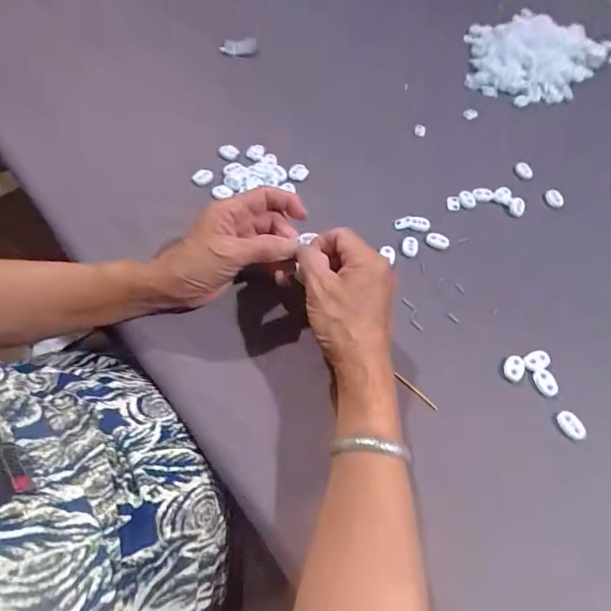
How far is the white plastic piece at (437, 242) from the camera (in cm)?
41.8
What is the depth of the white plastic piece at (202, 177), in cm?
45.2
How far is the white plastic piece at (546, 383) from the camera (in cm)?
34.5
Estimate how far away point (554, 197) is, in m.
0.45
